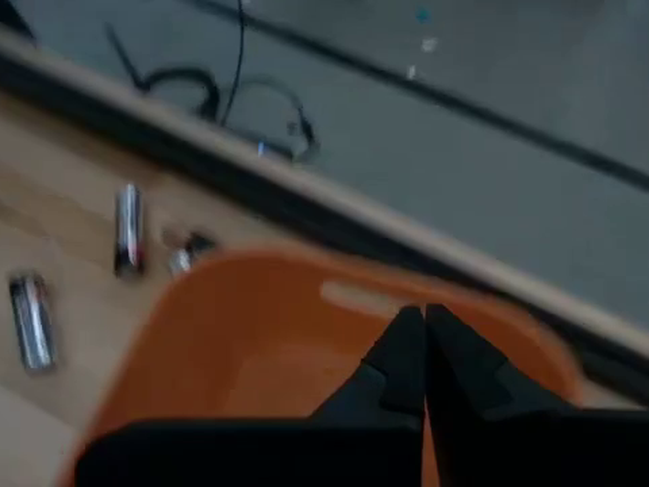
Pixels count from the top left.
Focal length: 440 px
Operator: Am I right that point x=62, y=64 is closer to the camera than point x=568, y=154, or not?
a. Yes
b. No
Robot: a.
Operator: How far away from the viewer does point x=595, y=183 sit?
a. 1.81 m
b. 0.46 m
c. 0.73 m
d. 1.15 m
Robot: d.
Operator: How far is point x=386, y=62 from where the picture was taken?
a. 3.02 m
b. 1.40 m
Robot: b.
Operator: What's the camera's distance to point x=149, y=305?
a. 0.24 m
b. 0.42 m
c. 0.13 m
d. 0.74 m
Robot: a.
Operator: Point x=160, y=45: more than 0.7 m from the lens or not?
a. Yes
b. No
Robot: a.
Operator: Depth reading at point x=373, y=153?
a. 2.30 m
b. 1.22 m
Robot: b.
